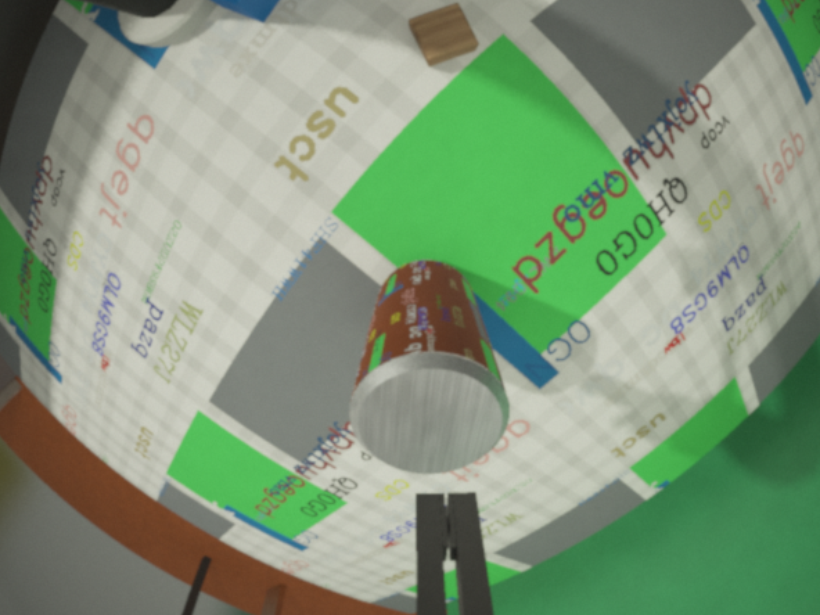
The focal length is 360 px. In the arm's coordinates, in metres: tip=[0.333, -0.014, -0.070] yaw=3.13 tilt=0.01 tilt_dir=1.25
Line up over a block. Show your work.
Block: pixel (443, 33)
Spot straight below the gripper: (441, 443)
Gap right in the picture ≈ 0.001 m
Gap up in the picture ≈ 0.181 m
Picture right, in the arm's axes = (cos(yaw), sin(yaw)) = (cos(3.13), sin(3.13)) = (-1.000, 0.012)
Picture up, in the arm's axes = (-sin(yaw), cos(yaw)) = (-0.012, -1.000)
Move = gap right * picture right + gap up * picture up = 0.001 * (-1.000, 0.012) + 0.181 * (-0.012, -1.000) = (-0.003, -0.181) m
New position = tip + move = (0.333, -0.014) + (-0.003, -0.181) = (0.330, -0.195) m
Length of the move = sqrt((-0.003)^2 + (-0.181)^2) = 0.181 m
Lined up already (within 0.02 m)? 0.181 >= 0.02, so no
